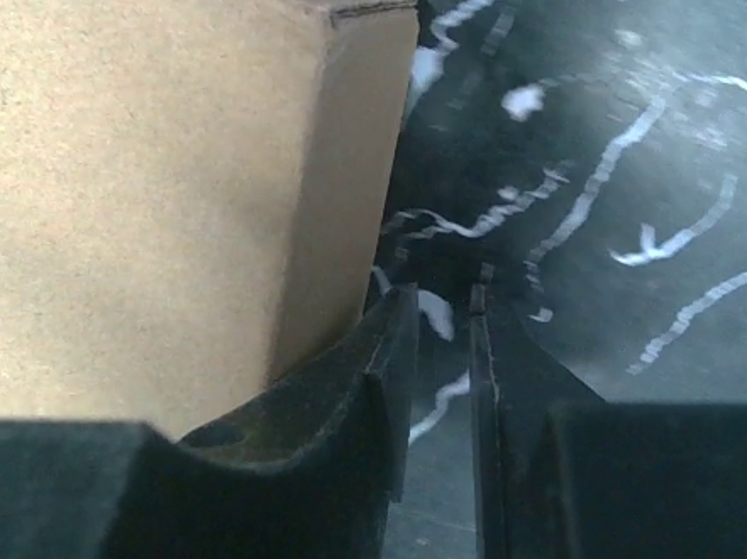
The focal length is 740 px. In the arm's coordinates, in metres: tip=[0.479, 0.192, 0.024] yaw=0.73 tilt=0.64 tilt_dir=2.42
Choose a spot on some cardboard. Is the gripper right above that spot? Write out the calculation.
Cardboard: pixel (78, 100)
Where the gripper would land: (441, 293)
Error right in the image ≈ -0.042 m
Error up in the image ≈ 0.044 m
Image right, in the arm's axes = (cos(yaw), sin(yaw)) = (cos(0.73), sin(0.73)) = (0.745, 0.667)
Image up, in the arm's axes = (-sin(yaw), cos(yaw)) = (-0.667, 0.745)
Move = error right × image right + error up × image up = -0.042 × (0.745, 0.667) + 0.044 × (-0.667, 0.745) = (-0.061, 0.005) m
New position = tip + move = (0.479, 0.192) + (-0.061, 0.005) = (0.418, 0.197) m
Distance to move = √((-0.061)² + 0.005²) = 0.061 m
Lined up (within 0.02 m)? 0.061 ≥ 0.02, so no
